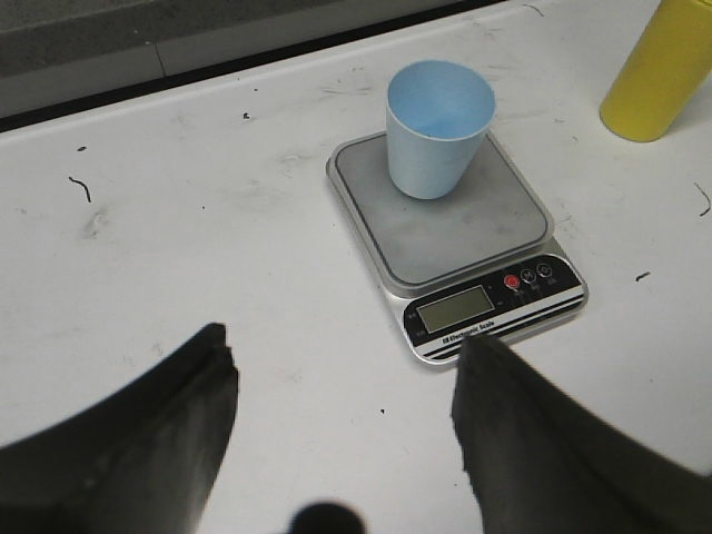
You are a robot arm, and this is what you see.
sensor-to-spot at x=258, y=90 distance	53.7 centimeters
the spot at x=476, y=412 vs the spot at x=268, y=388 closest	The spot at x=476, y=412
depth at the spot at x=672, y=412	38.8 centimeters
the spot at x=255, y=136 distance to camera	50.7 centimeters
camera range to the spot at x=452, y=108	41.0 centimeters
camera-to-spot at x=438, y=398 distance	38.6 centimeters
